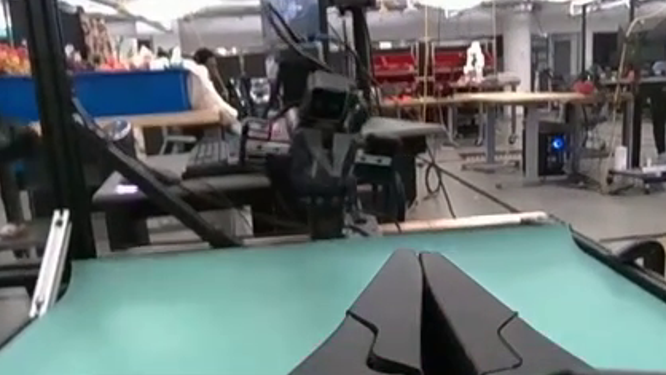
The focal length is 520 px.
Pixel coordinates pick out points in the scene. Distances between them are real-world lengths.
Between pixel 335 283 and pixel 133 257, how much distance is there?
0.322 meters

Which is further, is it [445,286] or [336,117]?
[336,117]

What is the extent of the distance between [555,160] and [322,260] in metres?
4.563

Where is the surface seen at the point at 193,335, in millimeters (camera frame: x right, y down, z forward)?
(-143, 153, 543)

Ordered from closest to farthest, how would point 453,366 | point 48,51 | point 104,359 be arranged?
point 453,366
point 104,359
point 48,51

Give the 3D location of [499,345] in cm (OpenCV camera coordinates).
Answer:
(2.1, 2.0, 6.5)

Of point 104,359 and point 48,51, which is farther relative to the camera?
point 48,51

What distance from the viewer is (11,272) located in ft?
2.342

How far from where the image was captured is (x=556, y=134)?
185.15 inches

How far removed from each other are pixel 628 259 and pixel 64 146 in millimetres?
770

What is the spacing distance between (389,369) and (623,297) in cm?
60.7

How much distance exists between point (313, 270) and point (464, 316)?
0.630 m

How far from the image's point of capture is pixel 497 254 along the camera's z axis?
2.317 feet

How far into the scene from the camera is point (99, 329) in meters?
0.568

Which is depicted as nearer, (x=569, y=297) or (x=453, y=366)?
(x=453, y=366)

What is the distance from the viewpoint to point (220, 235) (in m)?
0.801

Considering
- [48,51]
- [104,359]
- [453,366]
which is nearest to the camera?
[453,366]

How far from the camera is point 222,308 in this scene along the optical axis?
0.602 meters

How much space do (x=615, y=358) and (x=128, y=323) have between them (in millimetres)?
497

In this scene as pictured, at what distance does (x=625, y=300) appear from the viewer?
1.821ft

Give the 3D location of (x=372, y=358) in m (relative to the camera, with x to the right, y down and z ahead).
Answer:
(0.005, 0.021, 0.062)

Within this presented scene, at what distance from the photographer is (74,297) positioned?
0.657 meters

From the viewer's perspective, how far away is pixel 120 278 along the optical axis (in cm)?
70.6
